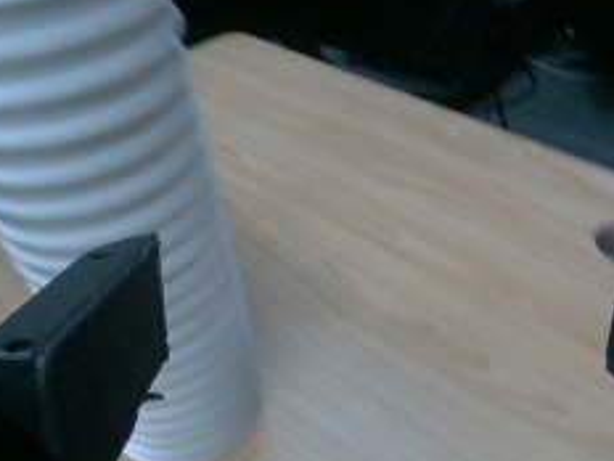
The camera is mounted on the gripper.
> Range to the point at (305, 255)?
About 0.436 meters.
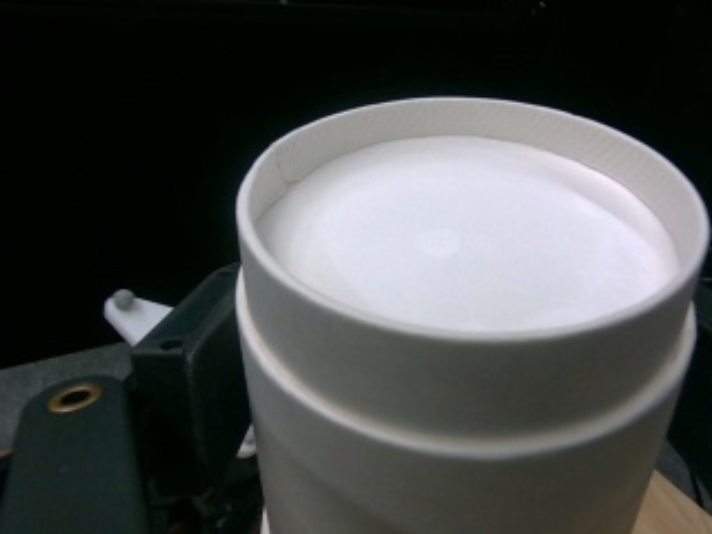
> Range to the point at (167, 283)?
About 1.317 meters.
